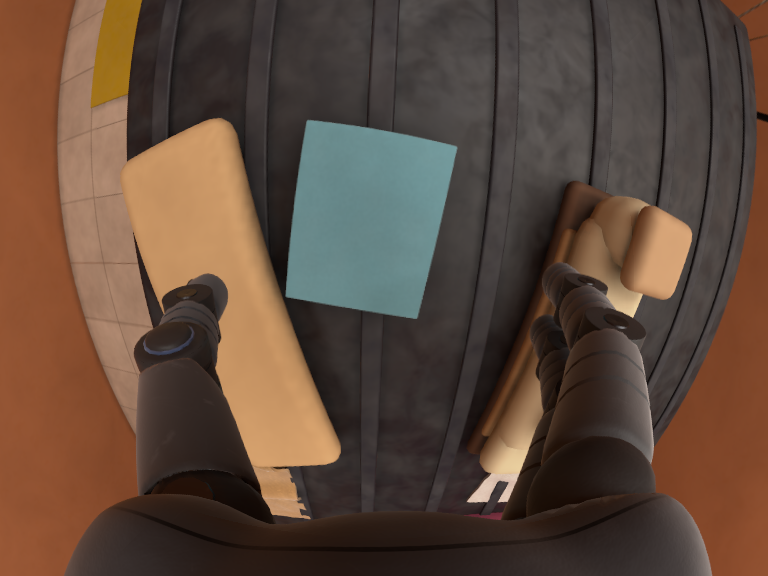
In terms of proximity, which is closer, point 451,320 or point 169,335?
point 169,335

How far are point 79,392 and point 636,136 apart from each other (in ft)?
7.042

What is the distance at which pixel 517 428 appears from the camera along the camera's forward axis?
28.1 cm

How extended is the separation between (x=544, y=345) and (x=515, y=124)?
0.190 m

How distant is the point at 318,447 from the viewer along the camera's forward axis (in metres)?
0.313

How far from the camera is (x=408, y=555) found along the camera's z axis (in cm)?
2.3

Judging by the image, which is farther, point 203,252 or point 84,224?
point 84,224

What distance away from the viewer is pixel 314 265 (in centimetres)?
24.3

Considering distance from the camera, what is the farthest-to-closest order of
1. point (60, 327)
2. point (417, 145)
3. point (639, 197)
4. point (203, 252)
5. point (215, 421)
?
point (60, 327) → point (639, 197) → point (203, 252) → point (417, 145) → point (215, 421)

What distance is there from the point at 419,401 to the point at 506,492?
275 millimetres

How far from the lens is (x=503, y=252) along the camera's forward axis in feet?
0.888

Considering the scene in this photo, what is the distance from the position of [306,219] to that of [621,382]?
8.61 inches

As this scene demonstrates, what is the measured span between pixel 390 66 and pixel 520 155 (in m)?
0.132

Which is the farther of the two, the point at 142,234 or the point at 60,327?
the point at 60,327

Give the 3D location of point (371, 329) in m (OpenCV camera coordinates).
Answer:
(-0.012, 0.039, 0.297)

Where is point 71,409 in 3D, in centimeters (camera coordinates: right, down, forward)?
(-159.4, 62.0, 97.6)

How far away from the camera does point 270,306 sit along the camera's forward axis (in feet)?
0.840

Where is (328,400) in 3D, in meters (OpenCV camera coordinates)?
(-0.062, 0.126, 0.339)

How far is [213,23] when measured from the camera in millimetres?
189

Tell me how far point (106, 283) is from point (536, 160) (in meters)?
1.649

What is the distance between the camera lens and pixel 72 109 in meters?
0.765

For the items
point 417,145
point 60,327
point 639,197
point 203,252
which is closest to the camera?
point 417,145

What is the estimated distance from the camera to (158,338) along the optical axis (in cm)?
8.0
